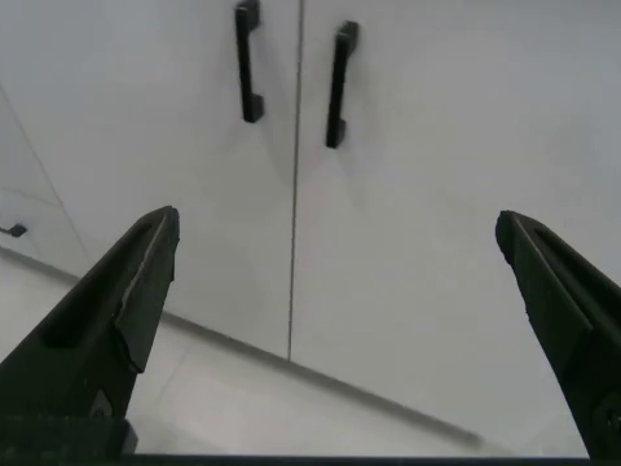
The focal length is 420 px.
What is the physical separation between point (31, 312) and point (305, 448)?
0.657 meters

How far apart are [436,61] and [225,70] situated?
187 millimetres

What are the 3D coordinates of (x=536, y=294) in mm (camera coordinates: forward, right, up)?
(103, 55, -15)

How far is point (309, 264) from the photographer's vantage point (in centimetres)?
54.1

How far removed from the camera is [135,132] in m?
0.489

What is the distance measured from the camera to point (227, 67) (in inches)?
15.12

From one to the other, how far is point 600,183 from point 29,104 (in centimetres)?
62.4

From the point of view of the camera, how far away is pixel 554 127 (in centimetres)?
31.7

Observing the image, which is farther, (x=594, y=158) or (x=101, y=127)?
(x=101, y=127)

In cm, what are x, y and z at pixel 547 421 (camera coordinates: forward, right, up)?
(57.2, 32.0, -25.4)

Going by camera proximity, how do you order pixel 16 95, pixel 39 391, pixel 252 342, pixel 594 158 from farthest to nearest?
pixel 252 342, pixel 16 95, pixel 594 158, pixel 39 391

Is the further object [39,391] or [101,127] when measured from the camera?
[101,127]

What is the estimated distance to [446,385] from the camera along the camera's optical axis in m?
0.625

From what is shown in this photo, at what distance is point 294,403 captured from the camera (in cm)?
81.5

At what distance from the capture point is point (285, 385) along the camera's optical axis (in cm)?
83.6

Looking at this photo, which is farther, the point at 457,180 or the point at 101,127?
the point at 101,127

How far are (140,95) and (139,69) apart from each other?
0.030m

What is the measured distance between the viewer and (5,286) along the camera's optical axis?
965 mm

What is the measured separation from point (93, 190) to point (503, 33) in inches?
21.72

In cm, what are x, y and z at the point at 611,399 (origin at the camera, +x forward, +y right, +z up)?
(7.8, 5.5, -3.1)

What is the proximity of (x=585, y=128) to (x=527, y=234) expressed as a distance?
10.21 inches

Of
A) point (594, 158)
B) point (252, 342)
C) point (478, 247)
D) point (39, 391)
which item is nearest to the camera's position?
point (39, 391)

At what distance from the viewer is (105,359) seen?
81 mm
